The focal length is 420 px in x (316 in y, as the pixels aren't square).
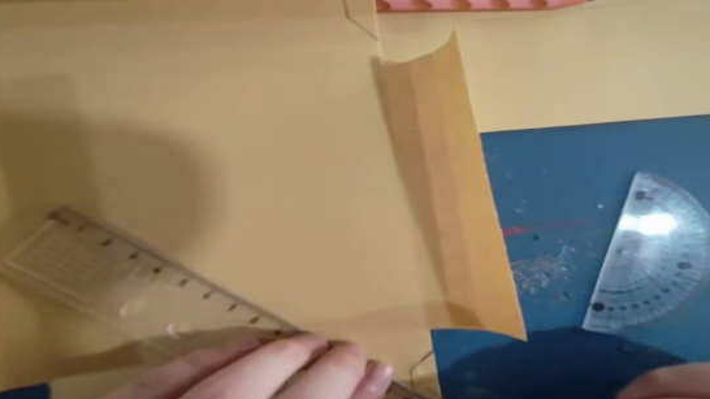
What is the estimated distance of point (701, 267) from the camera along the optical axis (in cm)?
15.2

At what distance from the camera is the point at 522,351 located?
15.2 centimetres

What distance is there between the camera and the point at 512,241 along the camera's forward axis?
15.6 centimetres

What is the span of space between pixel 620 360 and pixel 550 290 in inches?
2.00

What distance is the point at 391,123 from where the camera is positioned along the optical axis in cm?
15.7

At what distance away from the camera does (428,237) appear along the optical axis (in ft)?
0.50

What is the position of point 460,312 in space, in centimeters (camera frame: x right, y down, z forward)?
(3.9, 5.6, 14.7)

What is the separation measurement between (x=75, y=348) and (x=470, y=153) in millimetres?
160

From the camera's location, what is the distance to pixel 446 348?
153 millimetres

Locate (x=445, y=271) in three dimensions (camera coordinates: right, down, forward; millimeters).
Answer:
(34, 36, 149)

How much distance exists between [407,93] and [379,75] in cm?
1.4

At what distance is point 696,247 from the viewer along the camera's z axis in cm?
15.3

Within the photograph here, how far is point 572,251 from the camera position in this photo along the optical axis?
6.10 inches

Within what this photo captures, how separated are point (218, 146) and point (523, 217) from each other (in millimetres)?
117

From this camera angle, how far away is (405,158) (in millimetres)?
154

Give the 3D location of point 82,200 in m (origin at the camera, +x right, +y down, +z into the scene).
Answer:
(-0.091, 0.001, 0.159)

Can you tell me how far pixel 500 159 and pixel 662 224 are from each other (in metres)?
0.08
